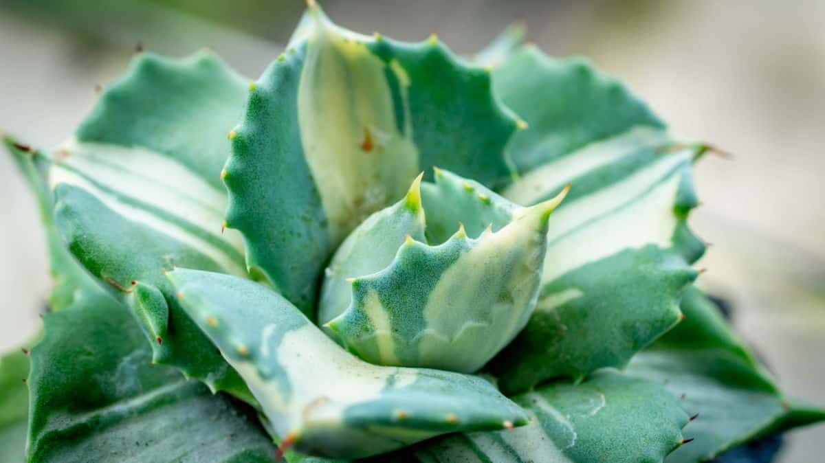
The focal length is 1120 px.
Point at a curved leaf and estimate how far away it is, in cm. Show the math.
Position in the image: (331, 377)
Opposite edges: (168, 273), (520, 424)
Span in pixels = sqrt((520 - 168)^2 + (424 - 273)^2) = 383 px
True span: about 5.2 cm
Distance from the camera = focal length * true span / span in pixels = 1120 * 5.2 / 383 = 15.2 cm
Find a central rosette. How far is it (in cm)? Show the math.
Position in the image: (437, 277)
Opposite edges: (326, 327), (566, 191)
Span in pixels = sqrt((566 - 326)^2 + (327 - 191)^2) = 276 px
True span: about 4.2 cm
Distance from the camera = focal length * true span / span in pixels = 1120 * 4.2 / 276 = 17.0 cm
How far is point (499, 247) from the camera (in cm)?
16.4
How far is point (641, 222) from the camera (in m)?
0.20
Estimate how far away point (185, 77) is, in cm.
20.6
